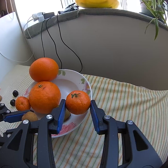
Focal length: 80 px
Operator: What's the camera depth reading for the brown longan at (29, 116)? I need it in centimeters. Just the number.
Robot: 8.6
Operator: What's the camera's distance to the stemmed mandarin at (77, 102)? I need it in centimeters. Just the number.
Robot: 10.0
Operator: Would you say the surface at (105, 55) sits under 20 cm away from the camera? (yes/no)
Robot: no
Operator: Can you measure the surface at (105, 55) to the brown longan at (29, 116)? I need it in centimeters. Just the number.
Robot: 33.5
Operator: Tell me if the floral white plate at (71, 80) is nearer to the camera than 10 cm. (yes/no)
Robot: no
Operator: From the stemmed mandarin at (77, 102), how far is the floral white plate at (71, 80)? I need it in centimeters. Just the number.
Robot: 10.8
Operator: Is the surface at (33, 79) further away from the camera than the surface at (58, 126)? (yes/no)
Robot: yes
